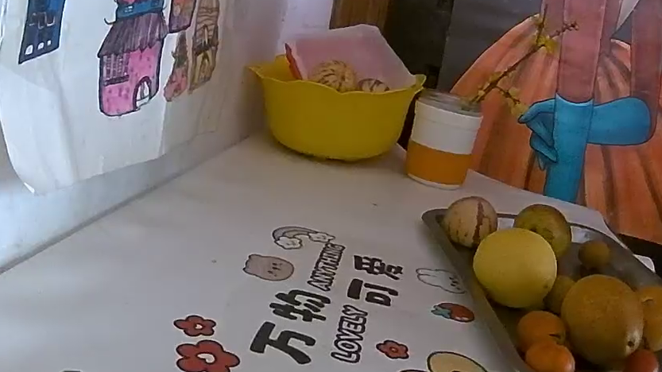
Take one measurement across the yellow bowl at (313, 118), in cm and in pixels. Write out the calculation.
Real size ≈ 16.7 cm
Edge pixels: (265, 101), (404, 121)
Size in the image = √((404 − 265)² + (121 − 101)²) = 140 px
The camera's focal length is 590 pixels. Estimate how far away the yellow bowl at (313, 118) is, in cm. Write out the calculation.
Distance from the camera = focal length × real size ÷ size in the image = 590 × 16.7 ÷ 140 = 70.4 cm
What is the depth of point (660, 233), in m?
0.968
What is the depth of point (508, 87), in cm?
96.6
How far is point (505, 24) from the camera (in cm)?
93.1
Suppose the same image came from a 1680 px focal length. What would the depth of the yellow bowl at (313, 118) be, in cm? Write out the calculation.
Distance from the camera = focal length × real size ÷ size in the image = 1680 × 16.7 ÷ 140 = 200.4 cm
